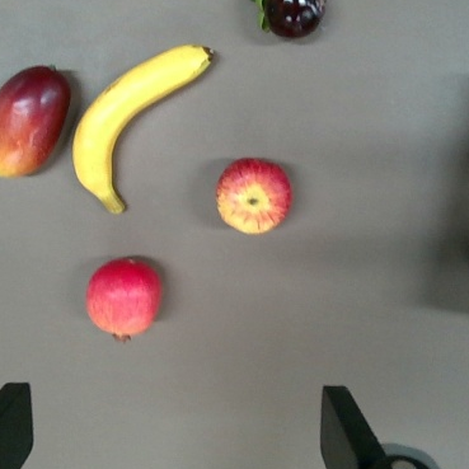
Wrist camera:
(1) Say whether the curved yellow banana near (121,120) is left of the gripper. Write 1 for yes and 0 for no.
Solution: 1
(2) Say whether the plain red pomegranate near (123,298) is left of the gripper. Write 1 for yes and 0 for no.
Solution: 1
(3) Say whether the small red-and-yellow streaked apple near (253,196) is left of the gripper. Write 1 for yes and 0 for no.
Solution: 0
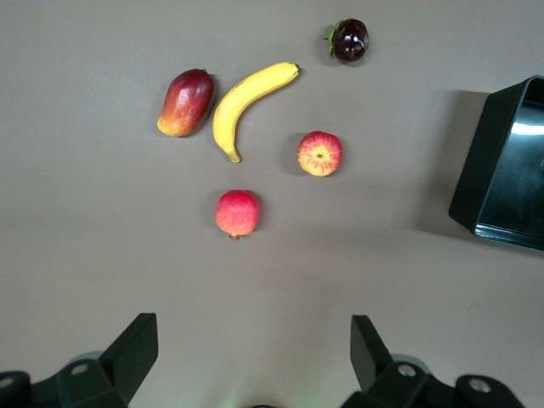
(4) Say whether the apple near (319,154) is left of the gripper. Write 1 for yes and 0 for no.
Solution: 0
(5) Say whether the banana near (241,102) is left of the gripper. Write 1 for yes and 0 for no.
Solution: 1
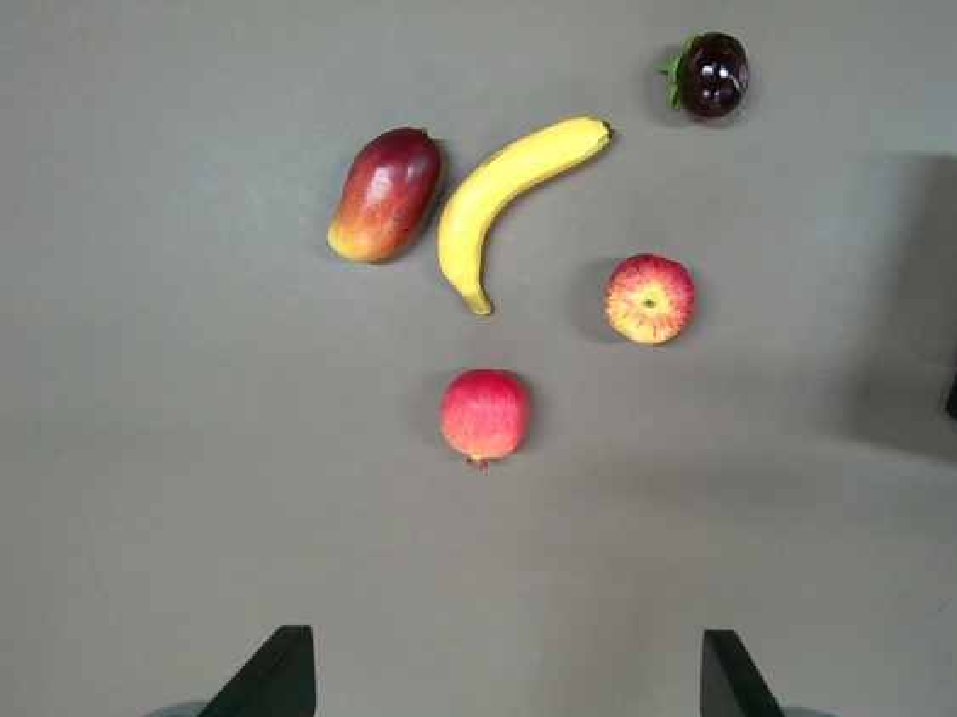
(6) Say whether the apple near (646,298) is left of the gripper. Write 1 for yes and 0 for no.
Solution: 0
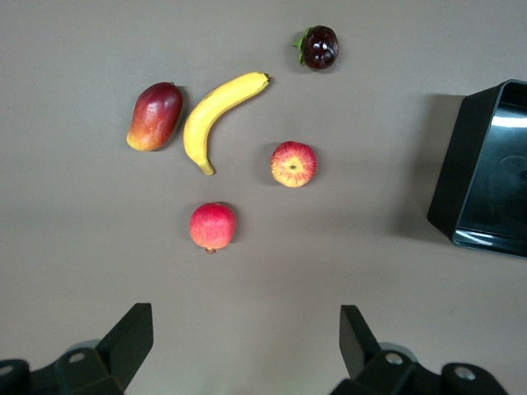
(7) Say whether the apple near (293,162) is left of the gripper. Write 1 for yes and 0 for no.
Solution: 0
